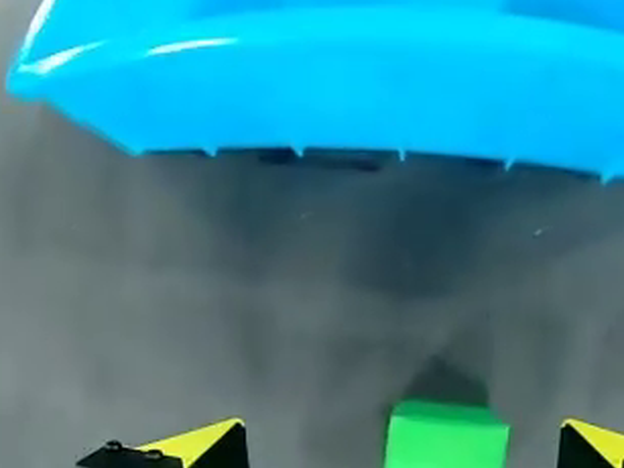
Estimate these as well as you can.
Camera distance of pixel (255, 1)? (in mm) approx. 171 mm
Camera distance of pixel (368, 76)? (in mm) approx. 92 mm
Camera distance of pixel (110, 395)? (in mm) approx. 154 mm
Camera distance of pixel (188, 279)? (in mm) approx. 154 mm
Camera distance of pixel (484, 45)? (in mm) approx. 71 mm
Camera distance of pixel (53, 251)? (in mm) approx. 181 mm
